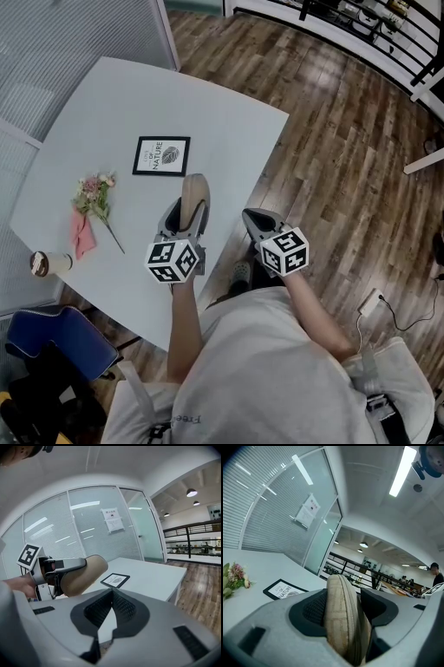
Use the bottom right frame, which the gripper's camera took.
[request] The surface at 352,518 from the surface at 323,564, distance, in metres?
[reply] 2.036 m
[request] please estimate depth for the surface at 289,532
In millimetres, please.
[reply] 805 mm
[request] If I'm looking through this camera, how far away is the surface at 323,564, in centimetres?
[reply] 229.3 cm
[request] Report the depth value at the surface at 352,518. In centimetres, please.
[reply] 223.2 cm
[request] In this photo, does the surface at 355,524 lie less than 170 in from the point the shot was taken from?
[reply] yep
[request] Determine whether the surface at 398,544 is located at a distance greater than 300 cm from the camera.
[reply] nope
